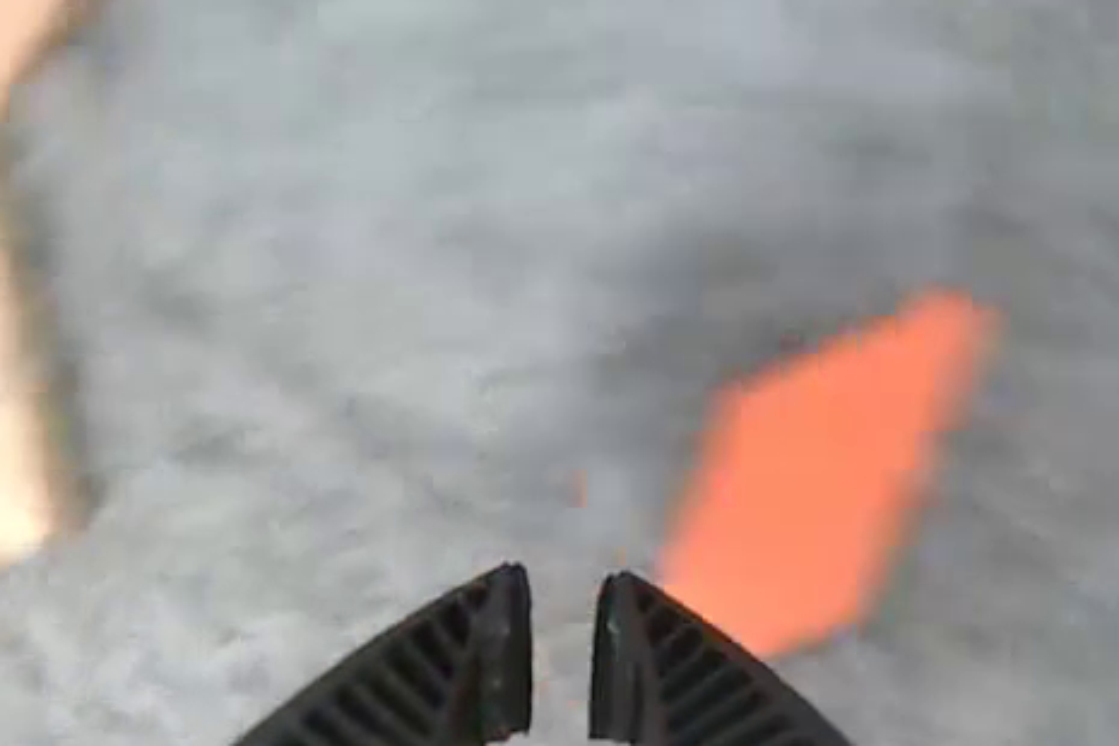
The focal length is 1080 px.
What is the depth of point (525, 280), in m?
0.16
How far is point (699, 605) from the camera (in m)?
0.17
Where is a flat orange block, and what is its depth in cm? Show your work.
Location: (816, 480)
Opposite edges: (715, 409), (917, 501)
Apparent size = sqrt((917 - 715)^2 + (501 - 409)^2) = 222 px
Actual size ≈ 3.3 cm
Distance from the camera = focal length * actual size / apparent size = 1080 * 3.3 / 222 = 16.1 cm
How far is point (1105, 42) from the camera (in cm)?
15.4
